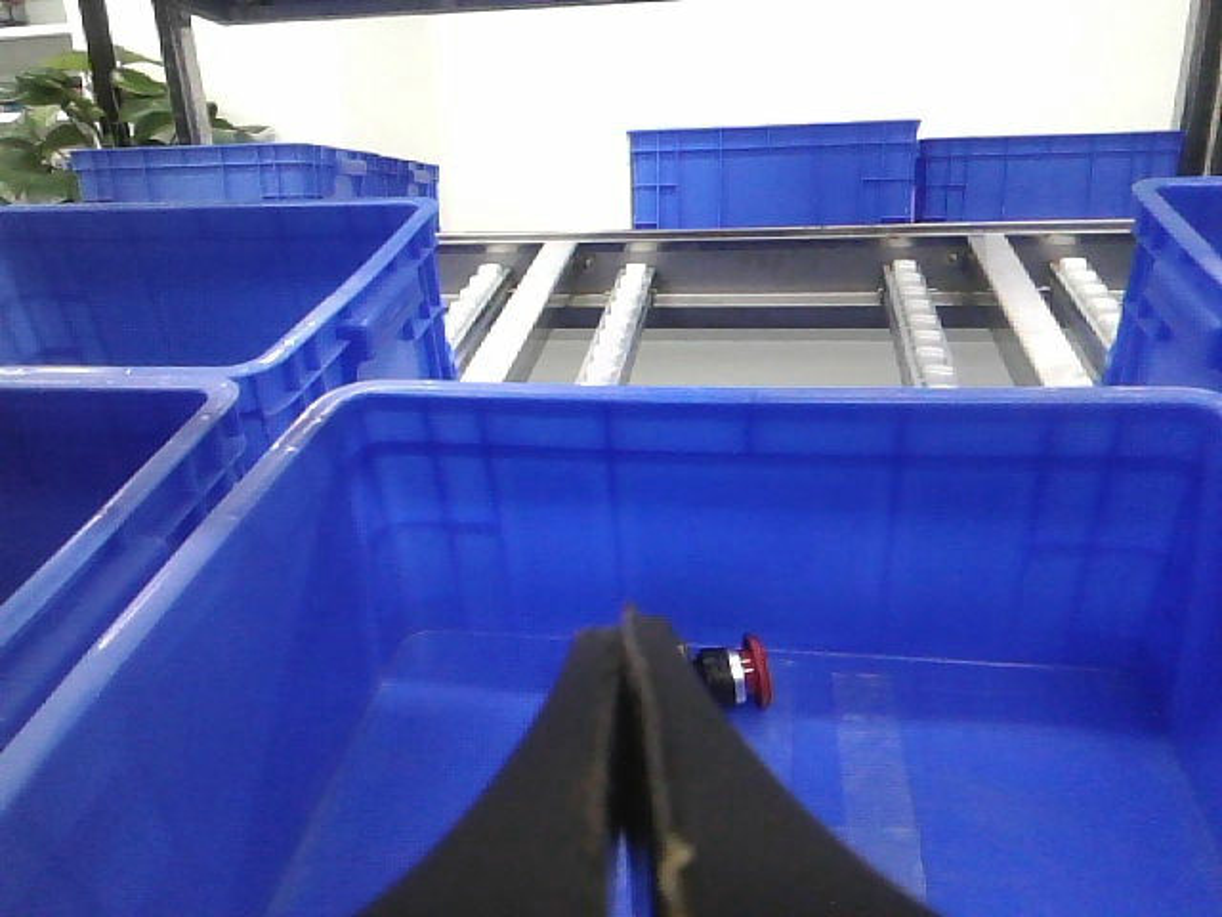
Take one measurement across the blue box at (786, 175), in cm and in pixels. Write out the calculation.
Physical size ≈ 42.8 cm
Edge pixels: (632, 180), (914, 171)
Size in pixels = √((914 − 632)² + (180 − 171)²) = 282 px
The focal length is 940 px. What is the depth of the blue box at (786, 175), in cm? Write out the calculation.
Depth = focal length × physical size ÷ size in pixels = 940 × 42.8 ÷ 282 = 142.7 cm
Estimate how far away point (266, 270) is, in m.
0.820
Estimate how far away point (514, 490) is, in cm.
49.2
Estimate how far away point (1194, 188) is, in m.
0.684
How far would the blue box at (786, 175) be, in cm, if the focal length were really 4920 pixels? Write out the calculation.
Depth = focal length × physical size ÷ size in pixels = 4920 × 42.8 ÷ 282 = 746.7 cm
